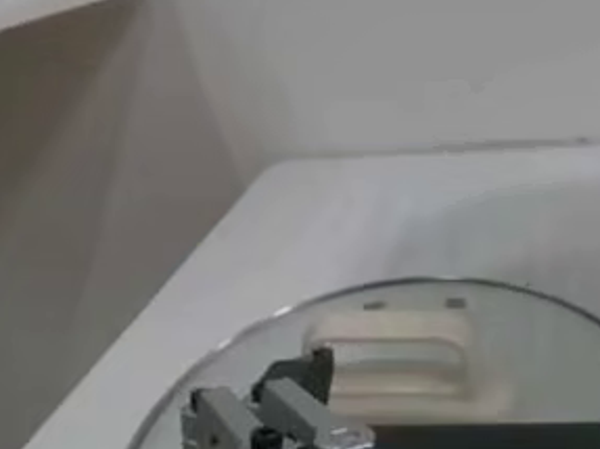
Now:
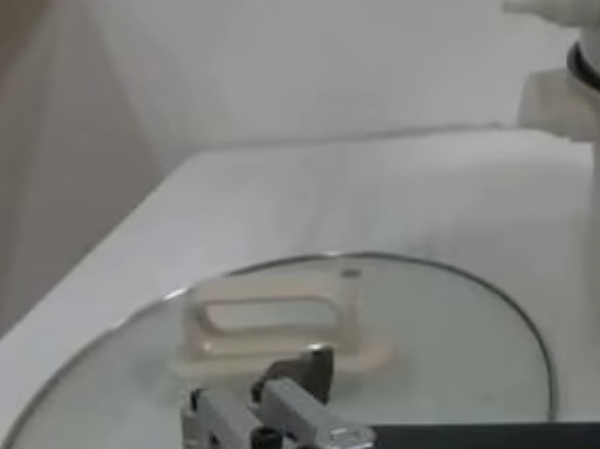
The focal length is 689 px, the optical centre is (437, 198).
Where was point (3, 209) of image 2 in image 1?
[87, 212]
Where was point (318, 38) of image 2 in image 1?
[404, 49]
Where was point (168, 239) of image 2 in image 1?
[259, 254]
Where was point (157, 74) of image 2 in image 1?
[242, 82]
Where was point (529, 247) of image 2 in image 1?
out of view
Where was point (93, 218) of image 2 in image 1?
[173, 223]
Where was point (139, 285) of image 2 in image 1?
[235, 303]
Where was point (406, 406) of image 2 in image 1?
out of view
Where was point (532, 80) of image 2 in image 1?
out of view
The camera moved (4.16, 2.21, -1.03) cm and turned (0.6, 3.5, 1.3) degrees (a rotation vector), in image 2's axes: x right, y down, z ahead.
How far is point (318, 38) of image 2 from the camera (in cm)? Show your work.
In image 1: (404, 49)
Lens distortion: small
With the camera's turn undone = (404, 49) rotated by (-0.6, -3.5, -1.3) degrees = (358, 57)
Shift in x = 358 - 318 = 40 px
Pixels from centre = 358 - 437 = -79 px
Depth = (focal length * move right - pixels from centre * move ahead) / shift = (689 * 4.16 - (-79) * (-1.03)) / 40 = (2866.24 - 81.37) / 40 = 2784.87 / 40 = 69.6 cm
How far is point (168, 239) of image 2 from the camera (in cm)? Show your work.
In image 1: (259, 254)
Lens distortion: small
With the camera's turn undone = (259, 254) rotated by (-0.6, -3.5, -1.3) degrees = (215, 267)
Shift in x = 215 - 168 = 47 px
Pixels from centre = 215 - 437 = -222 px
Depth = (focal length * move right - pixels from centre * move ahead) / shift = (689 * 4.16 - (-222) * (-1.03)) / 47 = (2866.24 - 228.66) / 47 = 2637.58 / 47 = 56.1 cm
